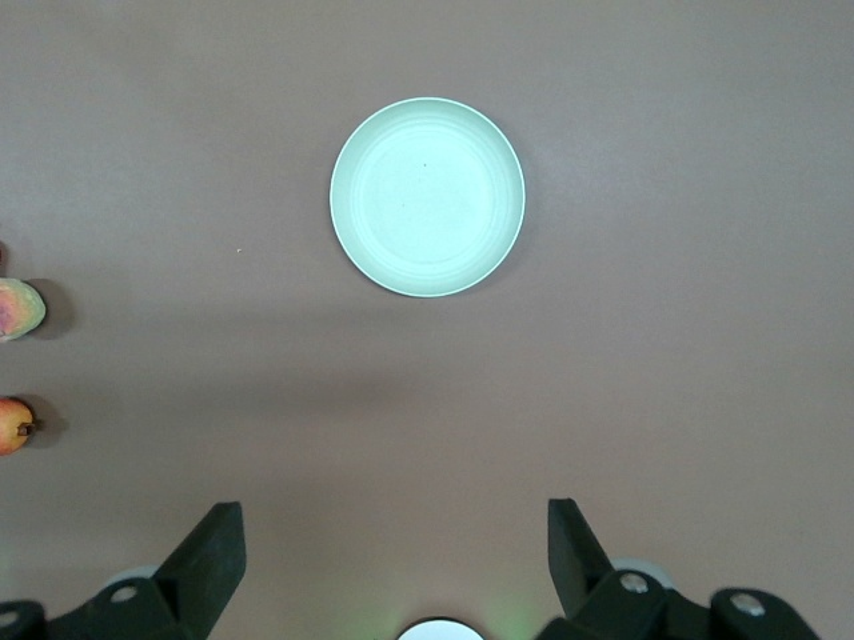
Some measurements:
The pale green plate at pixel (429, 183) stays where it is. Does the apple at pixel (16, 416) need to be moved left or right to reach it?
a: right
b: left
a: right
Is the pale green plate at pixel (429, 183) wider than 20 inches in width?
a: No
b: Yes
a: No
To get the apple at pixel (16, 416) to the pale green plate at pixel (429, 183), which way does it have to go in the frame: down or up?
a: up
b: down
a: up
